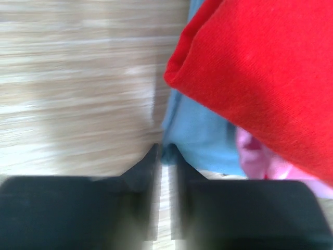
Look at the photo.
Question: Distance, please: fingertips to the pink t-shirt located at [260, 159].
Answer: ~65 millimetres

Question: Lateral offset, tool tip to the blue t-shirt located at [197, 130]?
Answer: 25 millimetres to the right

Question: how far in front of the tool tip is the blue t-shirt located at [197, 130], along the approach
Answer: ~9 millimetres

